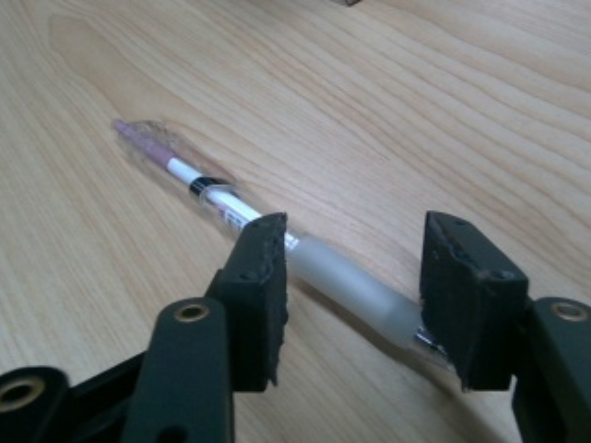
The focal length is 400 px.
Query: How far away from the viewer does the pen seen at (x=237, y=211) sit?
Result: 13.0 centimetres
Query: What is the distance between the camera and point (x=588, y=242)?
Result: 10.7 centimetres
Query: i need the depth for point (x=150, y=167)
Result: 15.5 centimetres
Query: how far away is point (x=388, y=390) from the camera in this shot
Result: 9.8 centimetres
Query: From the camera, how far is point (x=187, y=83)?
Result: 17.7 centimetres
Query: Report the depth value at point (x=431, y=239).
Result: 8.6 centimetres
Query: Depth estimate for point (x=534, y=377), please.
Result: 6.2 centimetres
